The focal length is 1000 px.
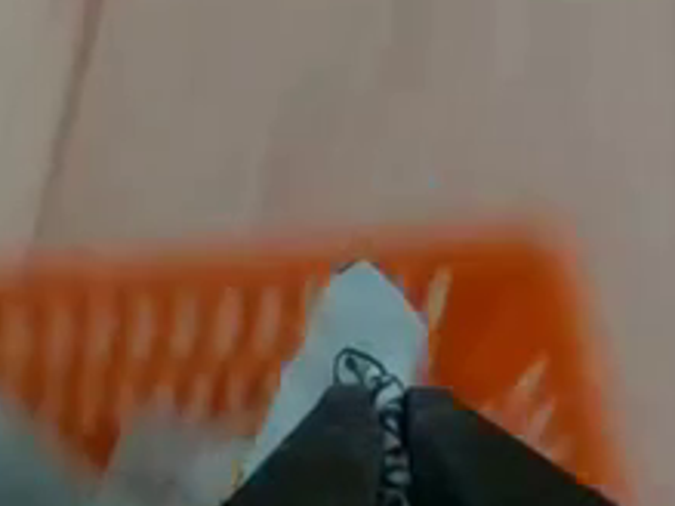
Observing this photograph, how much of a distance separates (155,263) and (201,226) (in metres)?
0.066

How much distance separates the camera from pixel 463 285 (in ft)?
0.531

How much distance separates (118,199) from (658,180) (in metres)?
0.122

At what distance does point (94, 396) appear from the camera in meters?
0.177

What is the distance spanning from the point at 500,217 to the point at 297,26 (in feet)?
0.229

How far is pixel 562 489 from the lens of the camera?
3.14 inches

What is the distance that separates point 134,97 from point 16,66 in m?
0.030

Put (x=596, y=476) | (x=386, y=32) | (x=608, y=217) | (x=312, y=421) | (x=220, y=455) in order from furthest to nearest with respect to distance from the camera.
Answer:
(x=386, y=32) → (x=608, y=217) → (x=220, y=455) → (x=596, y=476) → (x=312, y=421)

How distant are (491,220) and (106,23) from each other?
0.347ft

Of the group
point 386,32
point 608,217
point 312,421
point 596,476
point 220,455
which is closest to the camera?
point 312,421

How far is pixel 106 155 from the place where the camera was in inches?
8.97

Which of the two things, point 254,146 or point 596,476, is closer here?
point 596,476

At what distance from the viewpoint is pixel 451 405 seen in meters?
0.101

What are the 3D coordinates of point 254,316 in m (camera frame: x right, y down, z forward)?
(-0.014, 0.010, 0.164)

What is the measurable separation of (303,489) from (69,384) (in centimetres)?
10.5

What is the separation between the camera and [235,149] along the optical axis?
23.0 cm

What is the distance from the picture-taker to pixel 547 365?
15.5 cm

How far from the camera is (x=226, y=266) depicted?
0.154m

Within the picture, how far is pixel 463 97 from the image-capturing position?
0.780 feet

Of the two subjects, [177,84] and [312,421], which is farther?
[177,84]

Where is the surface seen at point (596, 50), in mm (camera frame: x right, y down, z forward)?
(62, -49, 245)

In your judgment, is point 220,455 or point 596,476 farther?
point 220,455

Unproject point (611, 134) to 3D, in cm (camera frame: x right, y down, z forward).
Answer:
(6.3, -2.7, 23.4)
